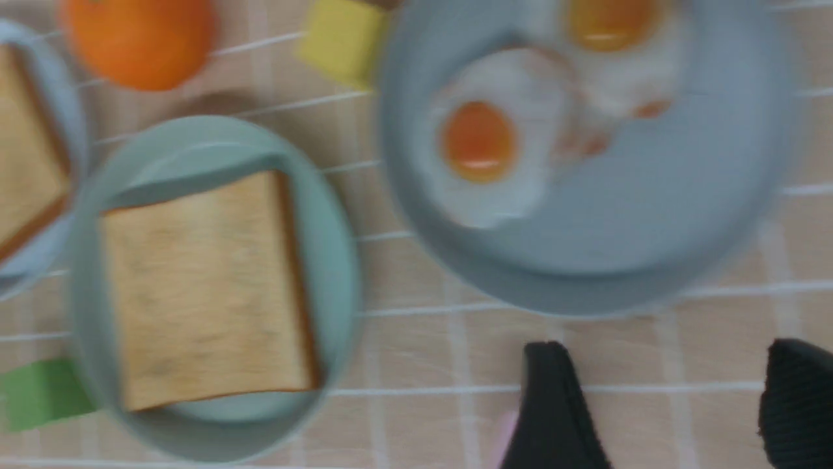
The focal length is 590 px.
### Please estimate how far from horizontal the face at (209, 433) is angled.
44°

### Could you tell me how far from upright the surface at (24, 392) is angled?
87°

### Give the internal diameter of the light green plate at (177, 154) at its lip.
18 cm

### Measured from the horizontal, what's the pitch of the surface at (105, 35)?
33°

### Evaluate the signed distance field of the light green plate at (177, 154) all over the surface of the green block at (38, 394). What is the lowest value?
1 cm

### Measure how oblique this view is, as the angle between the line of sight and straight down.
20°

